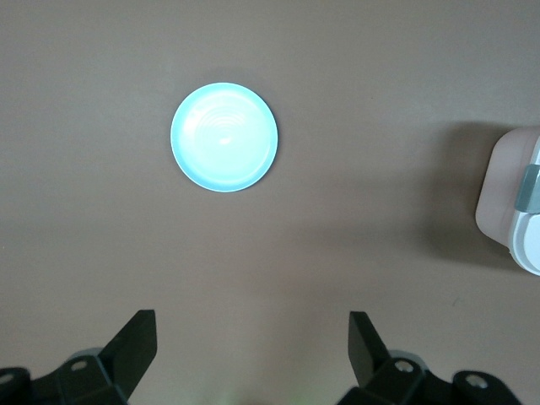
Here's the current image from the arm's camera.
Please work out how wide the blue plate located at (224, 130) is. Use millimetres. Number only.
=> 182
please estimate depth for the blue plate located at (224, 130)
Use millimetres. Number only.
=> 568
